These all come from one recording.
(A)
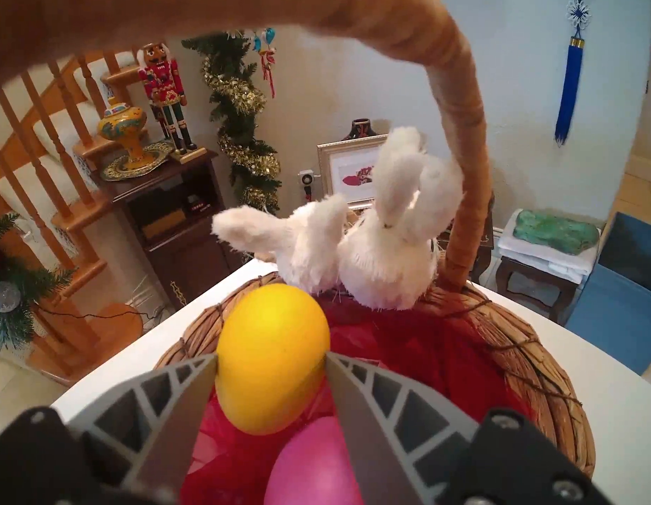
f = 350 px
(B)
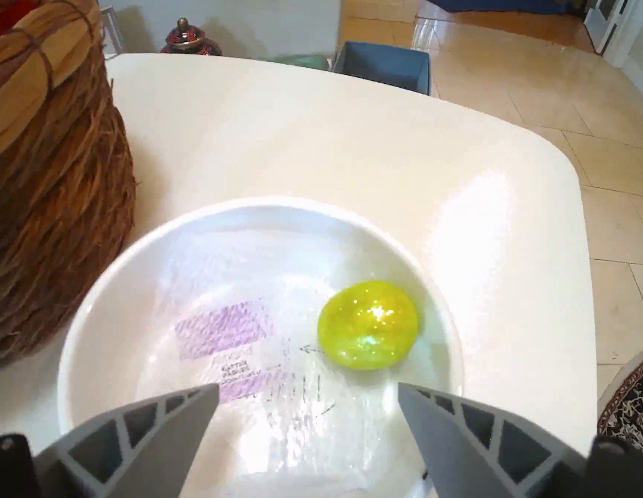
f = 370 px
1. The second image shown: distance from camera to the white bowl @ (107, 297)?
13.2cm
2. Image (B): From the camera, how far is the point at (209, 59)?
34.8cm
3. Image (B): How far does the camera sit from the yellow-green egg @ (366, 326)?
13.1cm
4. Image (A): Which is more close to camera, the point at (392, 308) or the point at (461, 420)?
the point at (461, 420)
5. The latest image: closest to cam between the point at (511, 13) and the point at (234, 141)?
the point at (234, 141)
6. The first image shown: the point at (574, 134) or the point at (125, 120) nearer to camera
the point at (125, 120)
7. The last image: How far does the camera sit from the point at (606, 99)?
200.6cm
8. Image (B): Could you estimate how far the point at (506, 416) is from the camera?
8.4cm
